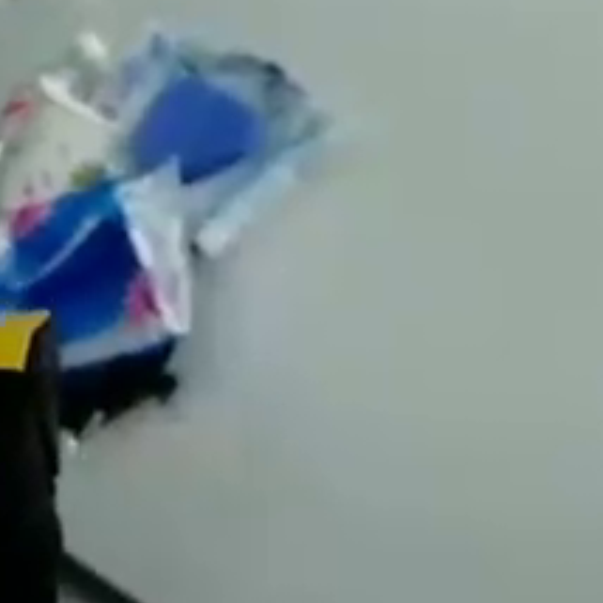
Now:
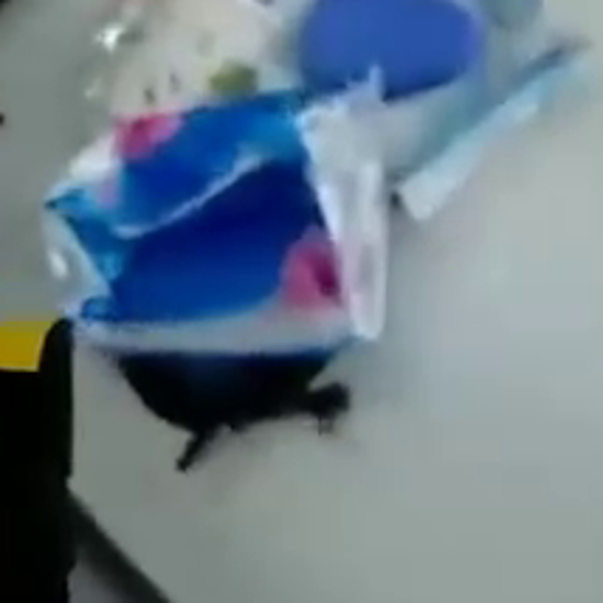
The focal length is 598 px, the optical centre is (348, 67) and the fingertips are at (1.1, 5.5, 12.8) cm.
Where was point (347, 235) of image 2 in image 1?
[158, 269]
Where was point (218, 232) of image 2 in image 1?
[76, 277]
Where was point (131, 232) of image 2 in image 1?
[20, 285]
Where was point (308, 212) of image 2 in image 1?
[130, 256]
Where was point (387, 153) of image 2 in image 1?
[187, 214]
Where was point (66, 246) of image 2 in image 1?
out of view
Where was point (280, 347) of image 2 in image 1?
[127, 350]
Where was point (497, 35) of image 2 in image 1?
[272, 122]
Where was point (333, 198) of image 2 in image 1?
[145, 244]
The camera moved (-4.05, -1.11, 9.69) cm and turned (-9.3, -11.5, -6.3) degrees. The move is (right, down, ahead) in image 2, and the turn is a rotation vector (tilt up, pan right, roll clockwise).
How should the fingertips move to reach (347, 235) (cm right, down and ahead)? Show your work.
In image 1: (158, 269)
Lens distortion: too large to triangulate
Estimated depth ≈ 17.3 cm
Right of the camera = (x − centre x) × depth ÷ focal length = (347 − 348) × 17.3 ÷ 598 = 0.0 cm
Down from the camera = (y − centre y) × depth ÷ focal length = (235 − 67) × 17.3 ÷ 598 = 4.9 cm
Offset = (right, down, depth) − fingertips = (0.0, 4.9, 17.3) − (1.1, 5.5, 12.8) = (-1.1, -0.6, 4.5) cm
If I closed now, would that point be between the fingertips? no
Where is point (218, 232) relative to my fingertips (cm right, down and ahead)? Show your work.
In image 1: (76, 277)
Lens distortion: too large to triangulate
Estimated depth ≈ 19.9 cm
Right of the camera ≈ -4.5 cm
Down from the camera ≈ 5.8 cm
Offset = (right, down, depth) − fingertips = (-4.5, 5.8, 19.9) − (1.1, 5.5, 12.8) = (-5.6, 0.3, 7.1) cm
If I closed now, would that point be between the fingertips? no
